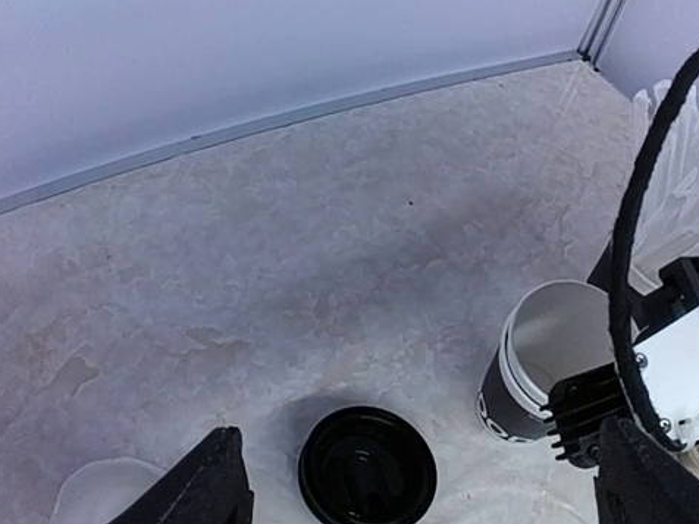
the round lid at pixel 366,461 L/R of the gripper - Left
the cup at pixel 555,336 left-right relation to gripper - Right
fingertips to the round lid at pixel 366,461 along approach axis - 0.142m
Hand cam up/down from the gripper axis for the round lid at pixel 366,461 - Down
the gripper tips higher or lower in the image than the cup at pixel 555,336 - Lower
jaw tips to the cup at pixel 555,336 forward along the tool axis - 0.192m
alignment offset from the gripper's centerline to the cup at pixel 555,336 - Right: 0.093m, down: 0.140m
